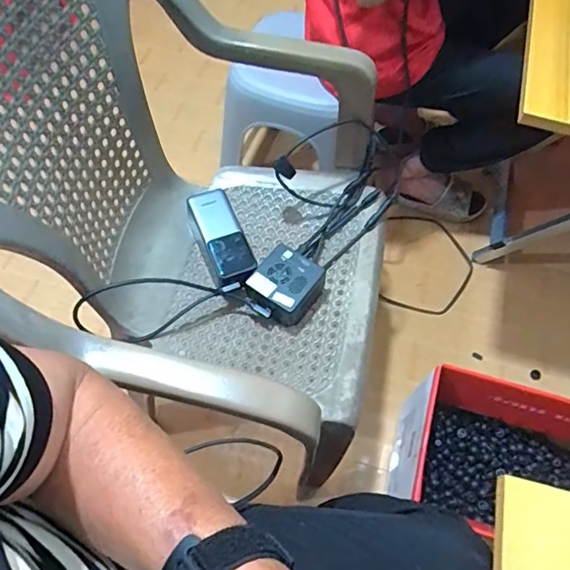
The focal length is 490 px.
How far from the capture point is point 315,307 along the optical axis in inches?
25.06

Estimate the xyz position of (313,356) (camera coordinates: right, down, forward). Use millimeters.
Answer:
(34, 88, 596)

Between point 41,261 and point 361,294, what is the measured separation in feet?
1.246

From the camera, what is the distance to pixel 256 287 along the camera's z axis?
60.7 cm

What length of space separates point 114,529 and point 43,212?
1.020ft

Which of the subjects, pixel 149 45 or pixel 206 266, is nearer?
pixel 206 266

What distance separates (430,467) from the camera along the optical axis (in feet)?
2.577

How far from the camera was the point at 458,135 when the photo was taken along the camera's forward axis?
0.892 m

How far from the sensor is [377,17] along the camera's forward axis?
725mm

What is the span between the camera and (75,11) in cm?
48.3

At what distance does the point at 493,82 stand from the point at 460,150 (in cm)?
12.6

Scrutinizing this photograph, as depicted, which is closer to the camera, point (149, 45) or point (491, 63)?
point (491, 63)

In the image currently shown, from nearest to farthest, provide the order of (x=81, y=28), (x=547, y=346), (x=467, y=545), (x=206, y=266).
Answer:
1. (x=467, y=545)
2. (x=81, y=28)
3. (x=206, y=266)
4. (x=547, y=346)

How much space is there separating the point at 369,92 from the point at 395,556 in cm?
51.3

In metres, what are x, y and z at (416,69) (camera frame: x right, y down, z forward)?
(0.200, -0.329, 0.742)

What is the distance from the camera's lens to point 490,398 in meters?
0.724

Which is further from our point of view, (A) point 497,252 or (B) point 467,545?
(A) point 497,252

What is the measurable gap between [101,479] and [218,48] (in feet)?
1.662

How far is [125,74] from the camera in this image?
0.544 meters

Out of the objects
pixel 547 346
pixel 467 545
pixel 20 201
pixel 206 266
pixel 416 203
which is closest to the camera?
pixel 467 545

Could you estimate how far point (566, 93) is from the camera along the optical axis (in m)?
0.548

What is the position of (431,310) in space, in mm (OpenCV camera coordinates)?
(297, 52, 985)

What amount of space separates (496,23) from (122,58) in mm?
603
